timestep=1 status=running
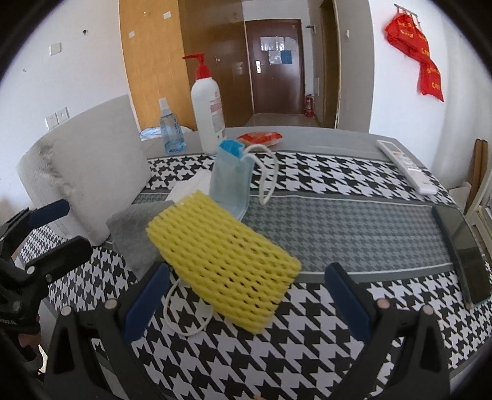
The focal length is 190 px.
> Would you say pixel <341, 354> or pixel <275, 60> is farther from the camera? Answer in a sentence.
Pixel <275, 60>, it's more distant.
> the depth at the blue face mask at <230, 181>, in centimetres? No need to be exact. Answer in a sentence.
I'd estimate 17 cm.
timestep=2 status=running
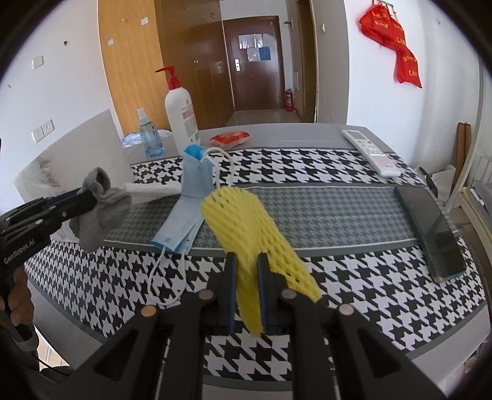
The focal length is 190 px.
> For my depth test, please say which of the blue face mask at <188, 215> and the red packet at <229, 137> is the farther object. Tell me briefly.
Looks like the red packet.
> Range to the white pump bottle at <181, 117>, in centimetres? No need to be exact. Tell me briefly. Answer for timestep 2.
Around 32 cm.
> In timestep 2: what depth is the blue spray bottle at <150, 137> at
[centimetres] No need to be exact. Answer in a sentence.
Its depth is about 38 cm.
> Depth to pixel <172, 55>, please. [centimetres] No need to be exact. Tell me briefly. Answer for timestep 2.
Roughly 106 cm from the viewpoint.
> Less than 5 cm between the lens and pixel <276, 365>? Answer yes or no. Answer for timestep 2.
no
